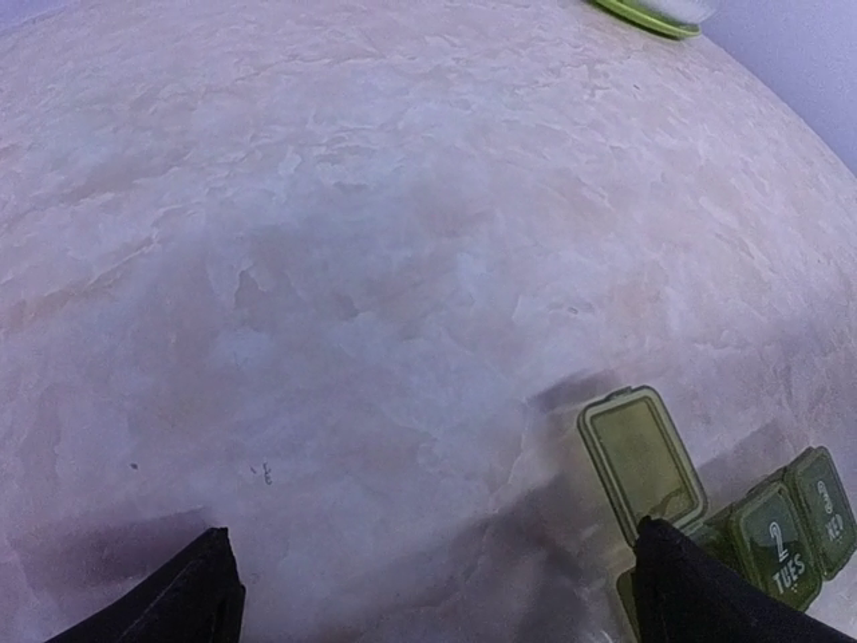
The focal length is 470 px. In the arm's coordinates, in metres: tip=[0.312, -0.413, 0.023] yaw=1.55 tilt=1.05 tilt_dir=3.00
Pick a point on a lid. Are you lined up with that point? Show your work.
Lid: at (635, 448)
Spot straight below the gripper: (423, 561)
Error right in the image ≈ 0.052 m
Error up in the image ≈ 0.024 m
Image right, in the arm's axes = (cos(yaw), sin(yaw)) = (cos(1.55), sin(1.55)) = (0.021, 1.000)
Image up, in the arm's axes = (-sin(yaw), cos(yaw)) = (-1.000, 0.021)
Move = error right × image right + error up × image up = 0.052 × (0.021, 1.000) + 0.024 × (-1.000, 0.021) = (-0.023, 0.053) m
Goal = tip + move = (0.312, -0.413) + (-0.023, 0.053) = (0.289, -0.360) m
Length of the move = √((-0.023)² + 0.053²) = 0.058 m
Lined up (within 0.02 m)? 0.058 ≥ 0.02, so no
